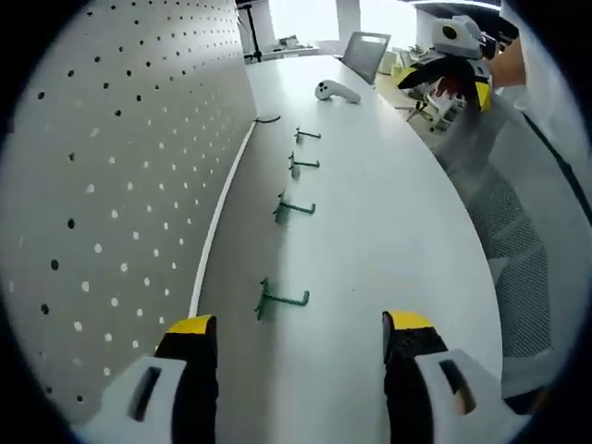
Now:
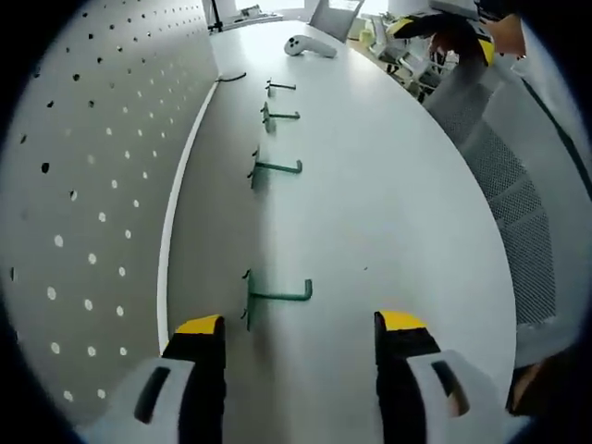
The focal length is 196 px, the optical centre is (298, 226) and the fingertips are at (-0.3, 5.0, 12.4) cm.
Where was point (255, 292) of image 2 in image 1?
[267, 294]
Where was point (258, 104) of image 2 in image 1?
[287, 149]
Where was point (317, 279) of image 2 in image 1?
[314, 292]
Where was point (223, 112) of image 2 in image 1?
[258, 154]
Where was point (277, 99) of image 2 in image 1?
[304, 147]
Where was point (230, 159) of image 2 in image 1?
[261, 197]
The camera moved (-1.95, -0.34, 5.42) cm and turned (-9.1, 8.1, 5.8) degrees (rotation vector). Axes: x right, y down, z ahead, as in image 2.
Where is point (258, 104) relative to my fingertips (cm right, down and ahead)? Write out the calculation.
Same point in image 1: (287, 149)
Lens distortion: too large to triangulate
Depth ≈ 22.9 cm
Right of the camera ≈ -5.5 cm
Down from the camera ≈ -16.9 cm
Offset = (right, down, depth) − fingertips = (-5.5, -16.9, 22.9) − (-0.3, 5.0, 12.4) = (-5.2, -21.9, 10.5) cm
Between the fingers? no
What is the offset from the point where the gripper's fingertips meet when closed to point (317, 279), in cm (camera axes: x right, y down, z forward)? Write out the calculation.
Same point in image 1: (314, 292)
Lens distortion: small
Without the rotation = (314, 292) rotated by (9.1, -8.1, -5.8) degrees = (291, 258)
Shift in x = 291 − 317 = -26 px
Pixels from centre = 291 − 298 = -7 px
Depth = (focal length × move right − pixels from centre × move ahead) ÷ shift = (196 × (-1.95) − (-7) × 5.42) ÷ (-26) = (-382.2 − (-37.94)) ÷ (-26) = -344.26 ÷ (-26) = 13.2 cm
Right of the camera = (x − centre x) × depth ÷ focal length = (317 − 298) × 13.2 ÷ 196 = 1.3 cm
Down from the camera = (y − centre y) × depth ÷ focal length = (279 − 226) × 13.2 ÷ 196 = 3.6 cm
Offset = (right, down, depth) − fingertips = (1.3, 3.6, 13.2) − (-0.3, 5.0, 12.4) = (1.6, -1.4, 0.8) cm
Between the fingers? maybe
